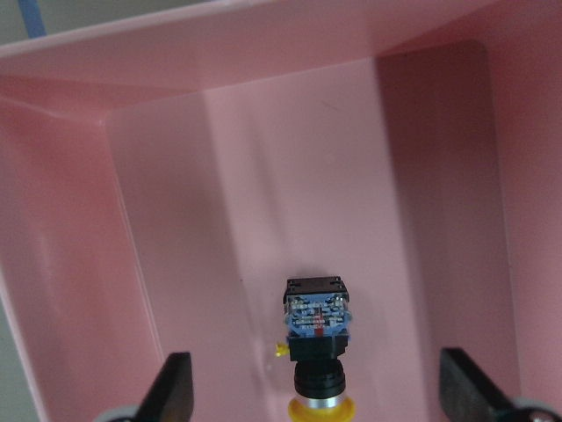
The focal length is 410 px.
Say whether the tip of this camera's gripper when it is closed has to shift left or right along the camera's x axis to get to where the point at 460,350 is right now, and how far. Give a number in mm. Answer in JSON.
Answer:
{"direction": "right", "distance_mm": 50}

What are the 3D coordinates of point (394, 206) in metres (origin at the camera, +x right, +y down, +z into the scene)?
(0.065, -0.004, 0.237)

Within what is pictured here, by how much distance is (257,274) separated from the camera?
0.802ft

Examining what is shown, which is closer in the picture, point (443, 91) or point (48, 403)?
point (48, 403)

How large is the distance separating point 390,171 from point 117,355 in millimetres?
176

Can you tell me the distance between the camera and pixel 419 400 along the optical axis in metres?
0.257

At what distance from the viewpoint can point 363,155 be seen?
233mm

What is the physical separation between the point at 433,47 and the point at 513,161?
3.04 inches

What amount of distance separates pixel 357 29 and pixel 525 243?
15.2 cm

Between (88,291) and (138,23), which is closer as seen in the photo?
(138,23)

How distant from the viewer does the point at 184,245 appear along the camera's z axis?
0.792 feet

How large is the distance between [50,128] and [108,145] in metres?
0.049

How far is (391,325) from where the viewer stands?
0.249 meters

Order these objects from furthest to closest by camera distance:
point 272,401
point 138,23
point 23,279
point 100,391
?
point 272,401, point 100,391, point 23,279, point 138,23

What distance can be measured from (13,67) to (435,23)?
0.174m

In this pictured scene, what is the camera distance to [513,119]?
0.716ft

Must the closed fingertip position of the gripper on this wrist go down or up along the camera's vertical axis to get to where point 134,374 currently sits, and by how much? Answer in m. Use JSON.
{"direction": "down", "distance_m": 0.029}

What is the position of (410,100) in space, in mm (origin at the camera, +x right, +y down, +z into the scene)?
(72, -63, 228)

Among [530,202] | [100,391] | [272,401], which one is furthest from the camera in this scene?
[272,401]

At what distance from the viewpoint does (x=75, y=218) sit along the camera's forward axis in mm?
189

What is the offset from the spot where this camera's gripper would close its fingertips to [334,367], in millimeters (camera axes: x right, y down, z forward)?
(17, 28, 65)

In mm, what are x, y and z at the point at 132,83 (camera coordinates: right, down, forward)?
(-70, -59, 189)

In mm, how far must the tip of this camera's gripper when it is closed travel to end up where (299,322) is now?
57

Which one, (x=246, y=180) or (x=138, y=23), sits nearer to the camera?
(x=138, y=23)

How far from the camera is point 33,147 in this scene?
6.62 inches

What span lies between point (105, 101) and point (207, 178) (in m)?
0.066

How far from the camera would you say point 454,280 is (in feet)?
0.801
